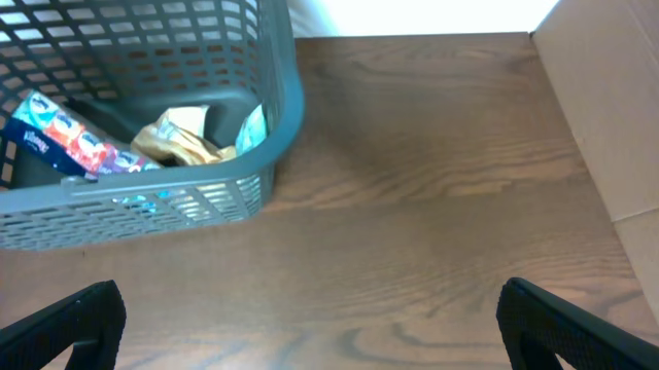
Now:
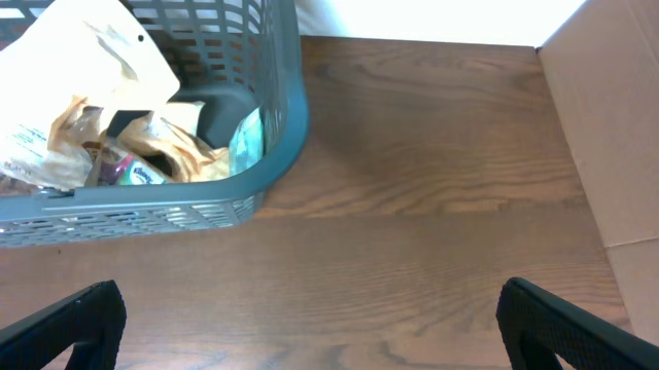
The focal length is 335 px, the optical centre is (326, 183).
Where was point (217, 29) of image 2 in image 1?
[218, 35]
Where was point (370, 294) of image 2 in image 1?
[380, 279]
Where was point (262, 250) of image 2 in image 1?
[273, 242]
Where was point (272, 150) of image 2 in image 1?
[272, 132]
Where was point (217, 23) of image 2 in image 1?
[218, 29]
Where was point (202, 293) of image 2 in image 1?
[218, 286]
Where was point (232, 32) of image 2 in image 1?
[232, 37]
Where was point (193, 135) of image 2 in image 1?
[200, 137]
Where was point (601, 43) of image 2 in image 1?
[592, 21]
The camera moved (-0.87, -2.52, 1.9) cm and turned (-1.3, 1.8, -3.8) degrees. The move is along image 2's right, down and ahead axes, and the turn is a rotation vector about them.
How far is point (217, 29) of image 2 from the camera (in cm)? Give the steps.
Match in image 1: (218, 35)
Lens distortion: small
With the camera's turn undone = (218, 35) rotated by (1.3, -1.8, 3.8) degrees = (216, 17)
Shift in y = 17 - 29 = -12 px
Pixels from centre = 17 - 183 = -166 px
Depth = (focal length * move down - pixels from centre * move ahead) / shift = (335 * (-2.52) - (-166) * 1.9) / (-12) = (-844.2 - (-315.4)) / (-12) = -528.8 / (-12) = 44.1 cm
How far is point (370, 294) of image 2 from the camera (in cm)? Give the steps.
Match in image 1: (380, 279)
Lens distortion: small
With the camera's turn undone = (380, 279) rotated by (1.3, -1.8, 3.8) degrees = (363, 273)
Shift in y = 273 - 294 = -21 px
Pixels from centre = 273 - 183 = 90 px
Depth = (focal length * move down - pixels from centre * move ahead) / shift = (335 * (-2.52) - 90 * 1.9) / (-21) = (-844.2 - 171) / (-21) = -1015.2 / (-21) = 48.3 cm
